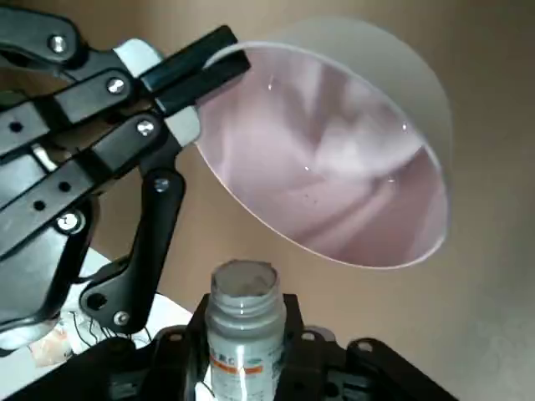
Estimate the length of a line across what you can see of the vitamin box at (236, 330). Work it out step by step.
Real span ≈ 2.9 cm
Edge pixels: (206, 330), (284, 330)
Apparent span = 284 - 206 = 78 px
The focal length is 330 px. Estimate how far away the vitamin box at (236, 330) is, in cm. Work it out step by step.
Distance = focal length * real span / apparent span = 330 * 2.9 / 78 = 12.3 cm
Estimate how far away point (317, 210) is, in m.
0.20
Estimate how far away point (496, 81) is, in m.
0.28
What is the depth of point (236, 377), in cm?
12.0
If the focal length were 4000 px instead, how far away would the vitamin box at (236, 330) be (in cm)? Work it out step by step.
Distance = focal length * real span / apparent span = 4000 * 2.9 / 78 = 148.7 cm
